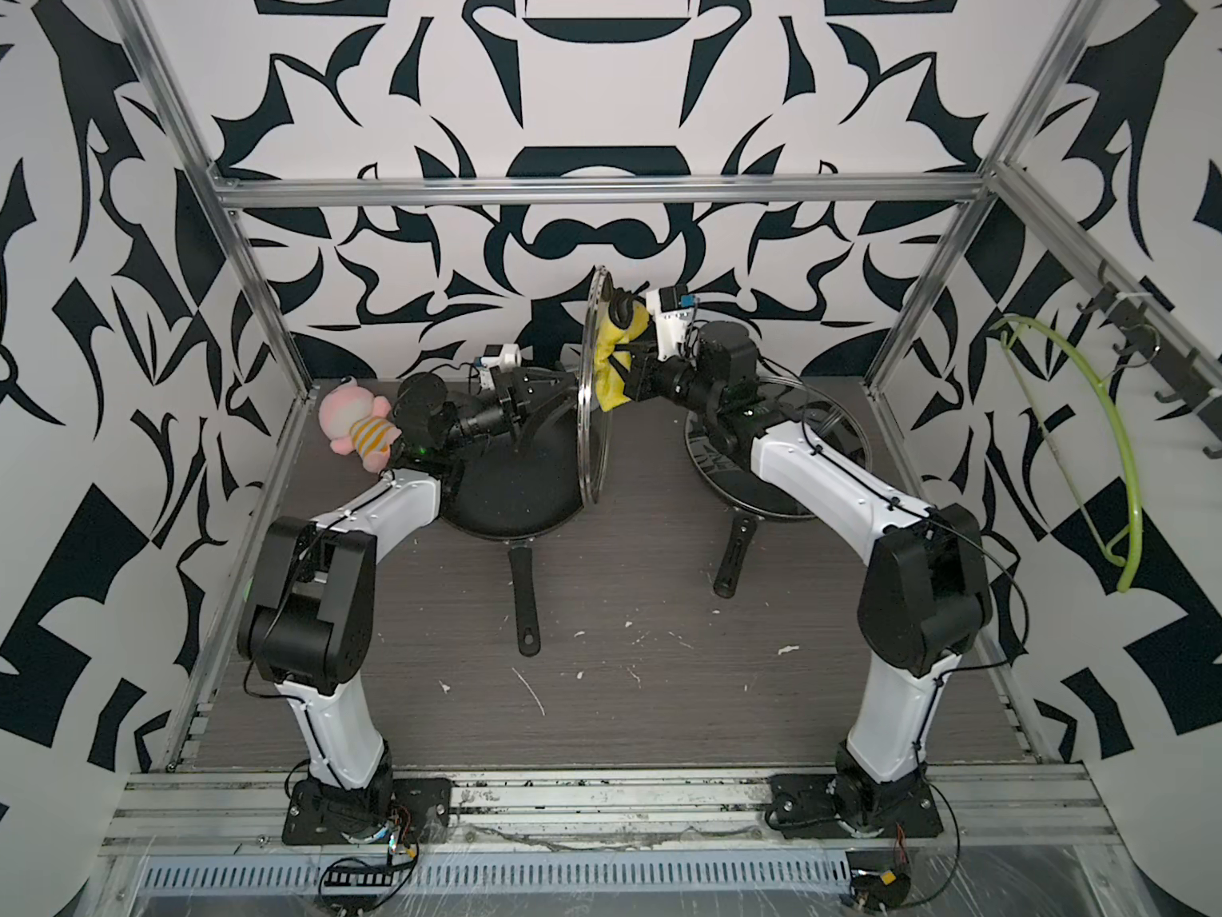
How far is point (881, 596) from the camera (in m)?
0.517
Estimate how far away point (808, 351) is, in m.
1.233
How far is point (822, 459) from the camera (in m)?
0.601
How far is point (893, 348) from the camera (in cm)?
118.6
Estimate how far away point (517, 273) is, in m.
1.091
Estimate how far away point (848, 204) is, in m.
0.992
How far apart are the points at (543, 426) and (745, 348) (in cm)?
26.4
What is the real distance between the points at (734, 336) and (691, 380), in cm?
7.8
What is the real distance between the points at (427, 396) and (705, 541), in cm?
55.9
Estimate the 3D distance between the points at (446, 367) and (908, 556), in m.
0.502
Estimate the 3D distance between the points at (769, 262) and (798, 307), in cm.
12.9
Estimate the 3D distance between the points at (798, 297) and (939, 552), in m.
0.708
